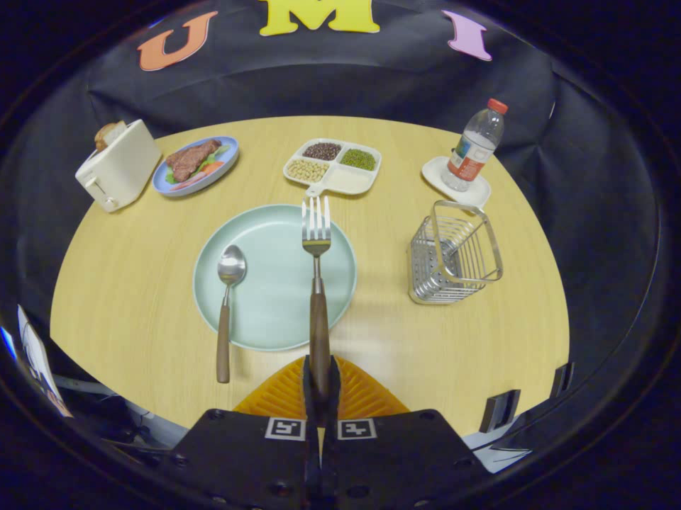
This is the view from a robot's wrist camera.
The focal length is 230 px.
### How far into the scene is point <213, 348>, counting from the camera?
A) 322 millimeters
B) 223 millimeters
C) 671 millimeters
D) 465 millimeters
B

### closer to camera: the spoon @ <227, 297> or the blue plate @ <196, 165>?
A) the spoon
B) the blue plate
A

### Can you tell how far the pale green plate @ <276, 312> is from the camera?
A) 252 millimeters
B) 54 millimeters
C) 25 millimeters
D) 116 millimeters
A

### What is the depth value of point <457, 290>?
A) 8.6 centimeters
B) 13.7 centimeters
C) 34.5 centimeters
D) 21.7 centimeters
D

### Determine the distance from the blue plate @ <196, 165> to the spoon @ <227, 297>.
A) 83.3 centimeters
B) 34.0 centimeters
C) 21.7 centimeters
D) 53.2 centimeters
B

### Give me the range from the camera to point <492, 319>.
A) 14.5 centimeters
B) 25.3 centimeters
B

